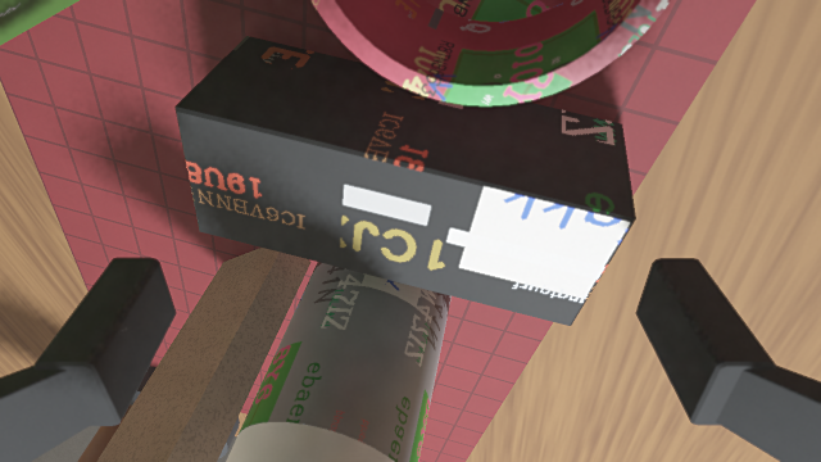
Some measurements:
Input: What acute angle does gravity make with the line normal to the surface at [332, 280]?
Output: 90 degrees
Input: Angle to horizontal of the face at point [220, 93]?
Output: 90 degrees
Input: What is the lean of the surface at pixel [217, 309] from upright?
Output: 0 degrees
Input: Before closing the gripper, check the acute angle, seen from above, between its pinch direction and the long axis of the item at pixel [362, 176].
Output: 8 degrees
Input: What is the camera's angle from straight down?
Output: 45 degrees
